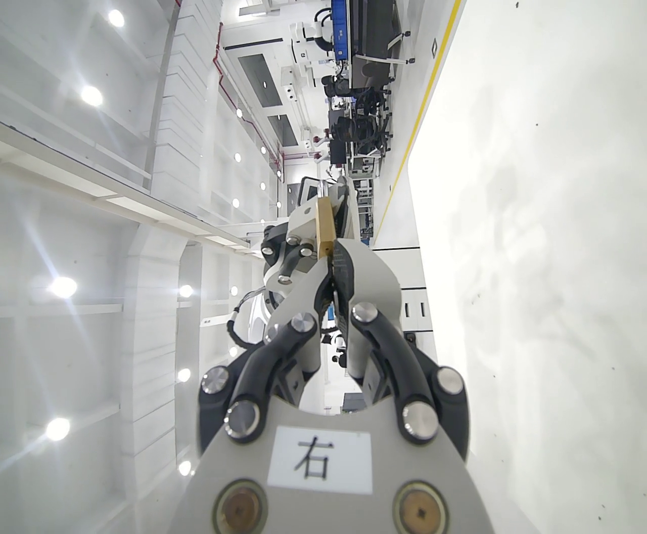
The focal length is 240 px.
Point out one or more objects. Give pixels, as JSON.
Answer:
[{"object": "shackle", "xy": [322, 188]}, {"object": "lock", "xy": [324, 228]}]

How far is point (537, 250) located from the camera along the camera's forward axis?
20.8 centimetres

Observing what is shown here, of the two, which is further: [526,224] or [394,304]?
[526,224]

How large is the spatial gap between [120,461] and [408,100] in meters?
6.01

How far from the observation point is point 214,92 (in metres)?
4.37

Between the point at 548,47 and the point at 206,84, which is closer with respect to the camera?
the point at 548,47

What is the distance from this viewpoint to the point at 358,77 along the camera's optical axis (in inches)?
127.10

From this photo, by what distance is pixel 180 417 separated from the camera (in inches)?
137.72

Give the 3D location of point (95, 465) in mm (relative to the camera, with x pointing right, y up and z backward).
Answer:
(-2923, -2623, -2508)

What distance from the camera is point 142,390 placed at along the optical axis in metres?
3.02

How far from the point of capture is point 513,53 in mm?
201

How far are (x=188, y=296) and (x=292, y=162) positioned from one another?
4.46 m

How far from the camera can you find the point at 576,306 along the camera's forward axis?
0.567 ft

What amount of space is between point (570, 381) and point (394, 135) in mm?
4296

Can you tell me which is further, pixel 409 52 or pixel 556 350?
pixel 409 52

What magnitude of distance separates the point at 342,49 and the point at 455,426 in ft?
10.82

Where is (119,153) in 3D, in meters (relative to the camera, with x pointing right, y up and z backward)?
(-2.987, 1.428, -3.165)

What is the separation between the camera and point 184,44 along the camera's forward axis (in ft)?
12.07
